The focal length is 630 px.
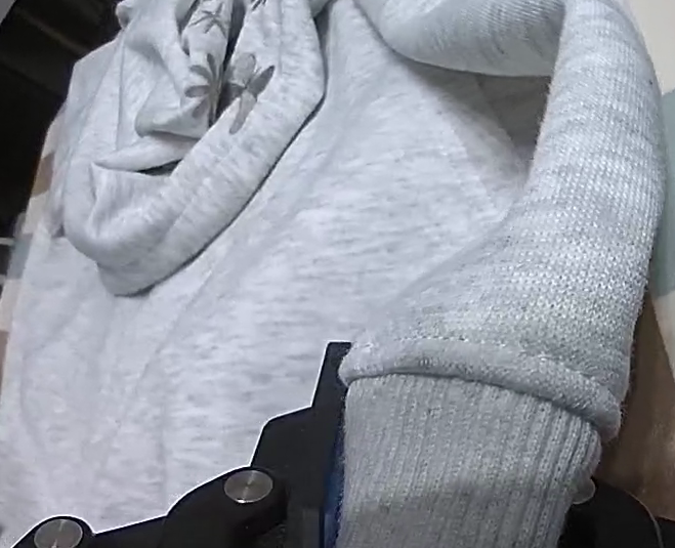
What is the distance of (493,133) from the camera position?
0.629 feet

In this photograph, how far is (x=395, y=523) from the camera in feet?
0.254

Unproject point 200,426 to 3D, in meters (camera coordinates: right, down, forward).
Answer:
(-0.044, 0.049, 0.196)

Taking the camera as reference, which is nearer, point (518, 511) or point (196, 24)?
point (518, 511)

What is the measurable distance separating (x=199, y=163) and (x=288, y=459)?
23.8 cm

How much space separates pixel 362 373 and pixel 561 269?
32 millimetres

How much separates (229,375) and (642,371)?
0.398 feet

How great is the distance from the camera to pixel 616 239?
0.093 meters

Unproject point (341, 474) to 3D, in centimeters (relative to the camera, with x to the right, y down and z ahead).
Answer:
(0.0, 3.0, 9.1)

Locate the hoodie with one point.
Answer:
(237,256)

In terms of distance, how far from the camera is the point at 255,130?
30.1cm

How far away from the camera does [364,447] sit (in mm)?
86

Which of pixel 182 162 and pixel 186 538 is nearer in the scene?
pixel 186 538

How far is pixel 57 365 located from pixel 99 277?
0.064m

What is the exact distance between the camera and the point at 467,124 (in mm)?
195

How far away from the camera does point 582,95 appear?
11.0cm

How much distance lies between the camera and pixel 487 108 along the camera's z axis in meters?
0.195

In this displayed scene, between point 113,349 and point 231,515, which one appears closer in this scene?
point 231,515
